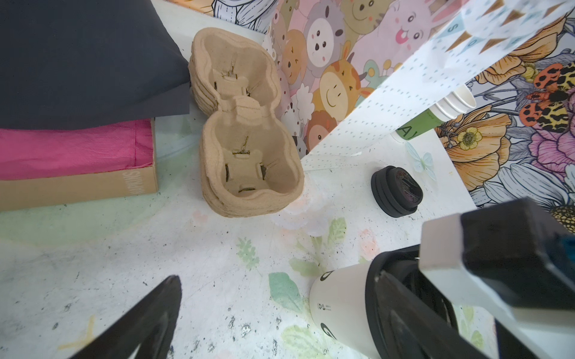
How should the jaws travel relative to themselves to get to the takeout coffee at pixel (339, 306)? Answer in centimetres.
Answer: 6 cm right, 10 cm down and 6 cm forward.
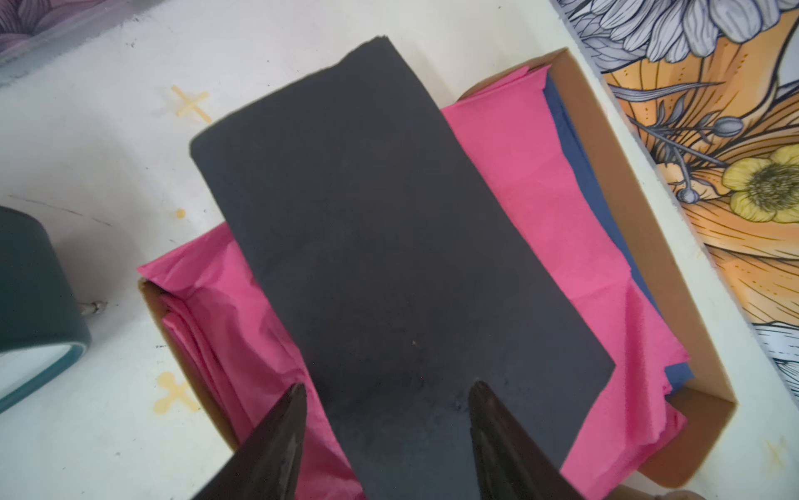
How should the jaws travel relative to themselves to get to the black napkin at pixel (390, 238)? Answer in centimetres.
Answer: 0 cm right, 3 cm up and 5 cm forward.
